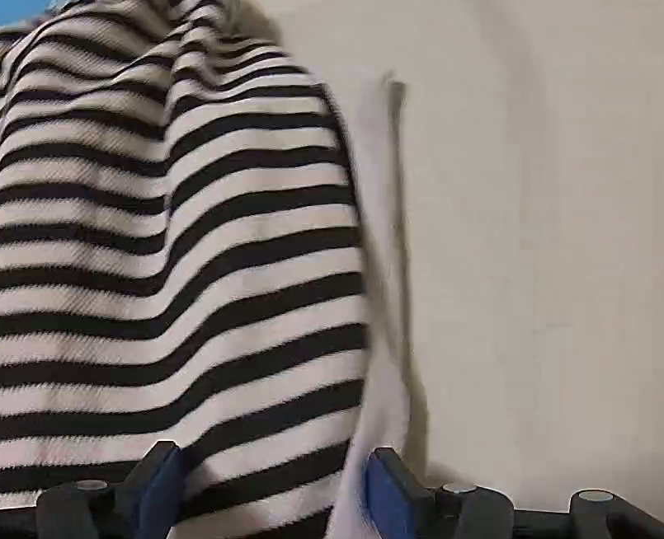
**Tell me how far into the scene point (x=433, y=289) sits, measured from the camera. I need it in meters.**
I'd estimate 0.226 m.

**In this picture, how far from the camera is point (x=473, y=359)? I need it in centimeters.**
Close to 21.4 cm.

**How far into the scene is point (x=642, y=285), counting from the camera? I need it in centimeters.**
That's 20.6 cm.

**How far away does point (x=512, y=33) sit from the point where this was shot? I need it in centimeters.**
About 25.4 cm.

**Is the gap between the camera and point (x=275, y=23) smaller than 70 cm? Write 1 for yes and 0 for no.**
1

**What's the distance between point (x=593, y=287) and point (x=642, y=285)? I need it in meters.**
It's about 0.019 m.

